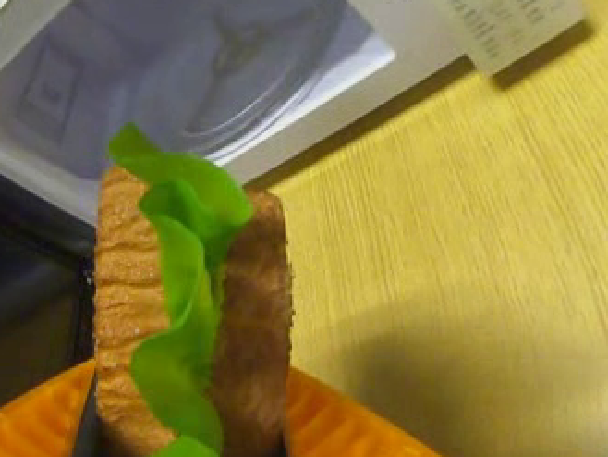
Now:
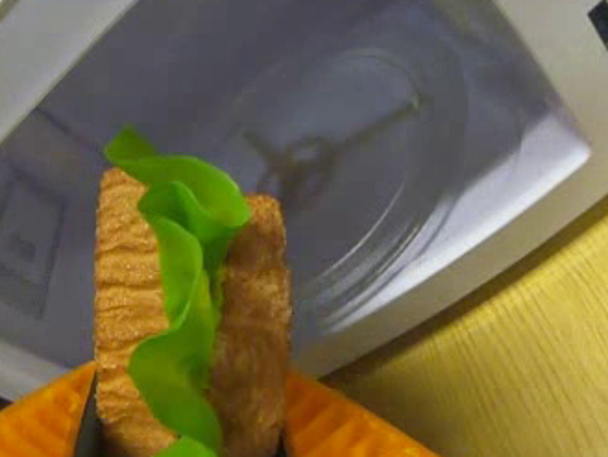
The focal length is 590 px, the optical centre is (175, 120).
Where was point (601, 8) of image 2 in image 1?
out of view
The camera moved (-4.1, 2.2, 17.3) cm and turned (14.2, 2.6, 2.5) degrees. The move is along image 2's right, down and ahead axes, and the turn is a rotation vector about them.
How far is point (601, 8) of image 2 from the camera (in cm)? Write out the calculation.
Same point in image 1: out of view, so can't triangulate
Estimated depth ~ 16.0 cm
